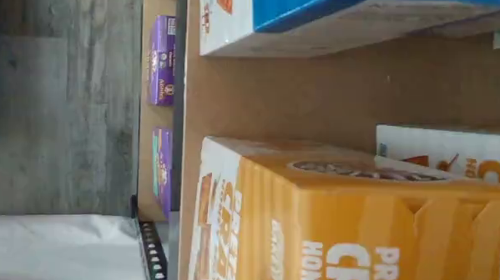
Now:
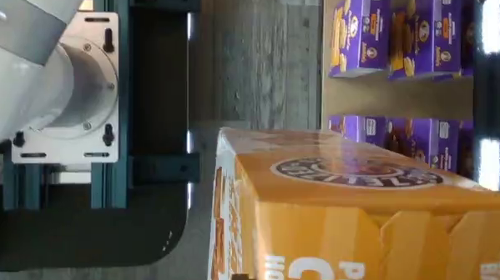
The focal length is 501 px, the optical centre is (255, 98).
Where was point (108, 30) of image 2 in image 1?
out of view
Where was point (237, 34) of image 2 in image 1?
out of view
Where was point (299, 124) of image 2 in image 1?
[123, 43]
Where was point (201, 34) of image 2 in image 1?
out of view
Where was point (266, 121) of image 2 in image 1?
[86, 39]
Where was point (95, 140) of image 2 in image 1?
out of view
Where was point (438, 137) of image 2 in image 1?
hidden
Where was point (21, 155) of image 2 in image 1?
out of view
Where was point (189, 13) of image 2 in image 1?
out of view
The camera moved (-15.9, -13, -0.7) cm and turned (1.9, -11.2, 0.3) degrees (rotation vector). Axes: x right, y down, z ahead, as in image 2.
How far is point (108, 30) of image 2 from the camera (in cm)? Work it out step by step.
Same point in image 1: out of view, so can't triangulate
Estimated depth ≈ 63.9 cm
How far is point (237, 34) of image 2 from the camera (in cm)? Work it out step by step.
Same point in image 1: out of view, so can't triangulate
Estimated depth ≈ 106.5 cm
